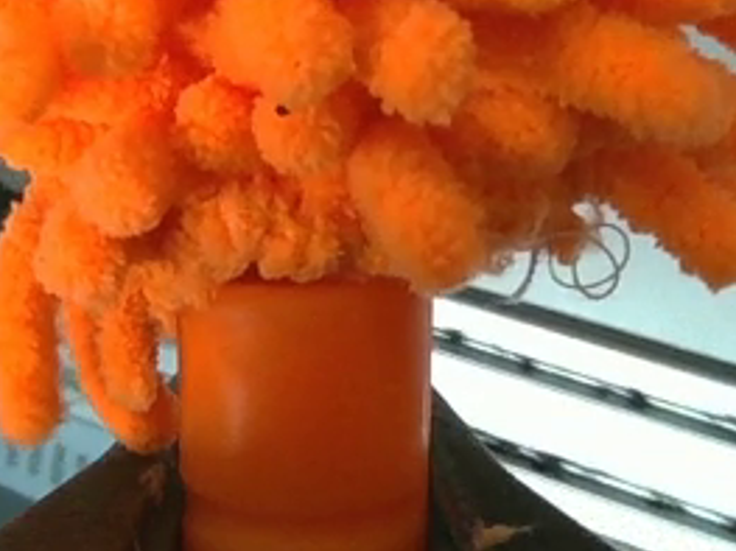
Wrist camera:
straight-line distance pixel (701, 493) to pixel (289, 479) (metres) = 0.27
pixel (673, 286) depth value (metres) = 0.34
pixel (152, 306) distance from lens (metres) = 0.10
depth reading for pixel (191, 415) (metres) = 0.11
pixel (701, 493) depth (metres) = 0.35
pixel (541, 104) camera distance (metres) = 0.10
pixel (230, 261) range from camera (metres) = 0.10
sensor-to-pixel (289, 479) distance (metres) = 0.10
